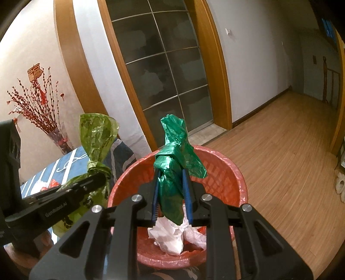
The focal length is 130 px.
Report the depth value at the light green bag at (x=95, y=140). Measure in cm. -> ~17.0 cm
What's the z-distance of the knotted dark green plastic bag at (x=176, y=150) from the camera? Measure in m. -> ~0.126 m
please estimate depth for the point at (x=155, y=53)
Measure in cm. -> ~111.3 cm
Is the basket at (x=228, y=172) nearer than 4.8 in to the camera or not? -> no
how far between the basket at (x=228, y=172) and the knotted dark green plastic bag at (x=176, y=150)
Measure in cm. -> ~17.1 cm
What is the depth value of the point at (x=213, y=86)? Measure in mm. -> ~1416 mm
